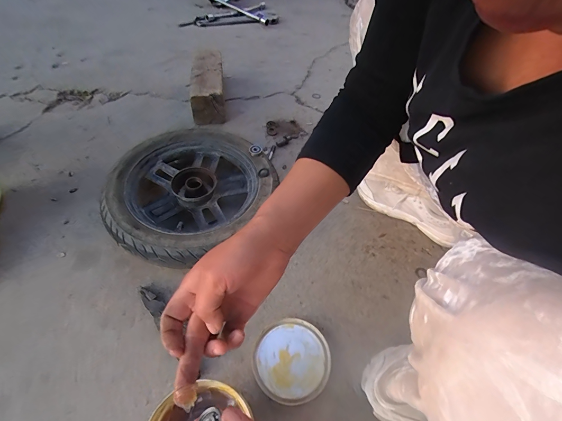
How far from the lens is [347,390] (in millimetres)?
462

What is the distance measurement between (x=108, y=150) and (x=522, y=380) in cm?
86.3

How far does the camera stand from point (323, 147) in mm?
358

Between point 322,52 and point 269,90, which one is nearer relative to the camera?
point 269,90

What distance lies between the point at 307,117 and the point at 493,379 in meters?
0.862

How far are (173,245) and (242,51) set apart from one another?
926 mm

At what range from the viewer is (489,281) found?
151mm

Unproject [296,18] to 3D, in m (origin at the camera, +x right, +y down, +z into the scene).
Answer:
(0.072, -0.915, 1.426)

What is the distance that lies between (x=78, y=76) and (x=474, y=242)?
111.7cm

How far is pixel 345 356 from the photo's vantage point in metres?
0.497

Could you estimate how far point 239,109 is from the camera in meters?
0.905

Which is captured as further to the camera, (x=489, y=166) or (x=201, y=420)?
(x=201, y=420)

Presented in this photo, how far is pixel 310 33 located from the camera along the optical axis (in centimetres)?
132.5

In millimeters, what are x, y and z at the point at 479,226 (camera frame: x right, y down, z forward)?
(123, 10, 186)

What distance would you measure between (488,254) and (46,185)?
2.706 feet

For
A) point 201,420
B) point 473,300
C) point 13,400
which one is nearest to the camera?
point 473,300

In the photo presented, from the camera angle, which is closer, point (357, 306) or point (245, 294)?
point (245, 294)

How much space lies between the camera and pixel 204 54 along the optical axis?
92.1cm

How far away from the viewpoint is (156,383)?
0.459 meters

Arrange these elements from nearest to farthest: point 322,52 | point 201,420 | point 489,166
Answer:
point 489,166 → point 201,420 → point 322,52

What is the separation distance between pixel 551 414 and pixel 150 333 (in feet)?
1.717

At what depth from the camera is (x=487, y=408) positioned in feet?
0.401

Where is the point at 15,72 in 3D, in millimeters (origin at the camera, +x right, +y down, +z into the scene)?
(-777, -404, 878)
